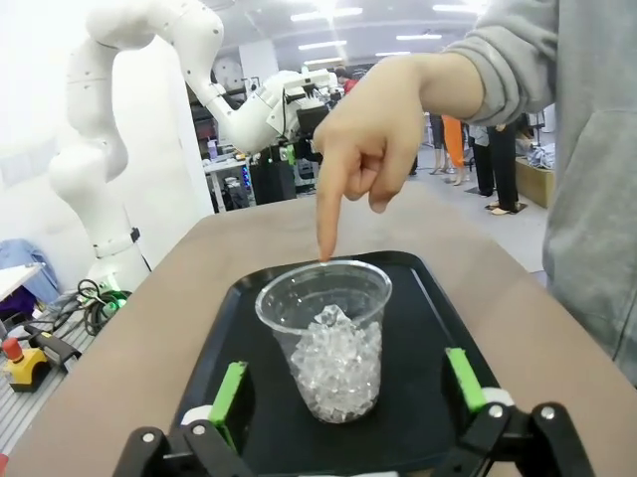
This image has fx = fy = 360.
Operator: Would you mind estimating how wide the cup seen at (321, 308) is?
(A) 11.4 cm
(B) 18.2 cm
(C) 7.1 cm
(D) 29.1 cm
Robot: C
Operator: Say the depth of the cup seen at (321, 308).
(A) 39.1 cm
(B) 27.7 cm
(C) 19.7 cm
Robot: B
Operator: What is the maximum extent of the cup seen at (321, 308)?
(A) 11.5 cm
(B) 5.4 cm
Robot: A
